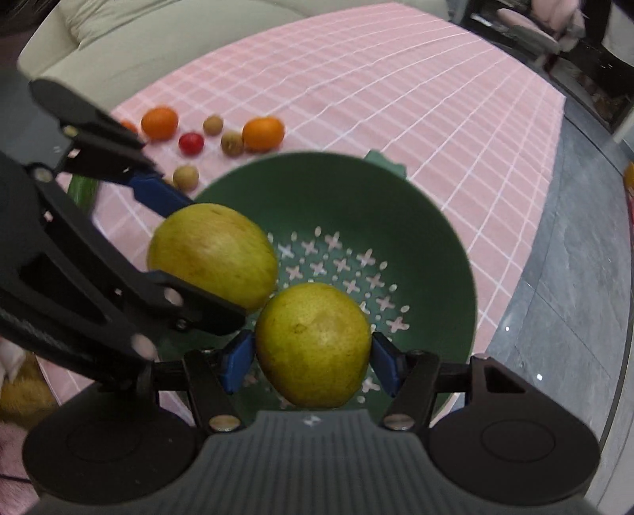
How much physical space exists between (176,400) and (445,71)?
619mm

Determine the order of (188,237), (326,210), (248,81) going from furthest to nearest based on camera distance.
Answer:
(248,81)
(326,210)
(188,237)

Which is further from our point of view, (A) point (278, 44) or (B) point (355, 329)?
(A) point (278, 44)

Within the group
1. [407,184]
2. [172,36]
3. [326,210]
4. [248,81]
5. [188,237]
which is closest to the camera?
[188,237]

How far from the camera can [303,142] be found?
30.6cm

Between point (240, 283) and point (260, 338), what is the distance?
2.6 cm

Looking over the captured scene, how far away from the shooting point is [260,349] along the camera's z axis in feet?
0.42

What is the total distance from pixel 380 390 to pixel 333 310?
0.11 metres

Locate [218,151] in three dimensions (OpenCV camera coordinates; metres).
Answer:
(-0.104, -0.127, 0.297)

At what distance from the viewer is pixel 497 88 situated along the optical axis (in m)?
0.42

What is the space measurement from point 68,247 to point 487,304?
29.8 centimetres

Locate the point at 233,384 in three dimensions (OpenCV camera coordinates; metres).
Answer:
(-0.029, 0.042, 0.099)

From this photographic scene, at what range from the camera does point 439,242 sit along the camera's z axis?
18.3 cm

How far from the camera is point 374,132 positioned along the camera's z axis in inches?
12.64

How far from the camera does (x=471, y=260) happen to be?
0.851 ft

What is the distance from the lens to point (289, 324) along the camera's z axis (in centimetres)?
12.0

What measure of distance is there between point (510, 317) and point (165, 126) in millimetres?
860

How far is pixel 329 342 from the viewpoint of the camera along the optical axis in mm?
117

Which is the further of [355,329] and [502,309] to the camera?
[502,309]

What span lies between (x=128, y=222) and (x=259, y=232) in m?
0.20

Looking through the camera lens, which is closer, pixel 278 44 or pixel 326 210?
pixel 326 210

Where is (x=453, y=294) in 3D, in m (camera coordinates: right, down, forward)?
(0.090, 0.018, 0.176)

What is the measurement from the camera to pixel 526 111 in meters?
0.40
